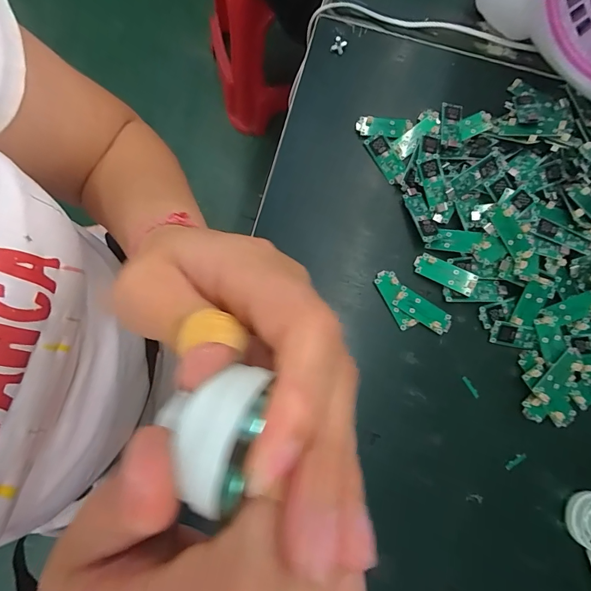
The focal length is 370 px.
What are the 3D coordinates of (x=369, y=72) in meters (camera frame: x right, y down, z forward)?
(0.075, -0.225, 0.373)

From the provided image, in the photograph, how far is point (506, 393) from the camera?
299 mm

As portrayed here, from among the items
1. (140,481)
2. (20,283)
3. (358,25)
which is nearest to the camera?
(140,481)

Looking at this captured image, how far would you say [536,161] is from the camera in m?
0.312

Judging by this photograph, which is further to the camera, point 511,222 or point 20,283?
point 511,222

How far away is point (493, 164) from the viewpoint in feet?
0.999

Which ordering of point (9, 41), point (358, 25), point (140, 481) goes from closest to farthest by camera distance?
1. point (140, 481)
2. point (9, 41)
3. point (358, 25)

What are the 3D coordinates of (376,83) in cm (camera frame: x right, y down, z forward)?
(8.2, -21.5, 37.5)

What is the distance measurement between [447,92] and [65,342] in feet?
1.303

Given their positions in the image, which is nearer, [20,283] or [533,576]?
[20,283]

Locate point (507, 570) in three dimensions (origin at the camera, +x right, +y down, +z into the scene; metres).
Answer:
(0.161, 0.209, 0.281)

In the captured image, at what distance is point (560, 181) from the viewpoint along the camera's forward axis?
315 millimetres

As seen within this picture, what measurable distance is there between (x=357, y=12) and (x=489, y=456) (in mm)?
421

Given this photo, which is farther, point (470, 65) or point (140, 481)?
point (470, 65)

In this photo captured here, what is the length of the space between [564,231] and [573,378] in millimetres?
119

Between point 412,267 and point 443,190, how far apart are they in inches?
2.83

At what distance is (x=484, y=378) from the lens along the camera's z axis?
0.989 ft

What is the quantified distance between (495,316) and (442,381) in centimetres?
7.0

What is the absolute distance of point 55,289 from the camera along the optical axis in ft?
0.587

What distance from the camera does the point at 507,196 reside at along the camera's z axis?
307 millimetres

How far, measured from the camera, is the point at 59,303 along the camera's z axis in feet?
0.597

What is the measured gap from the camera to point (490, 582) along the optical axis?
0.282 m

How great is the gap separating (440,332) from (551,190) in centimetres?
15.4
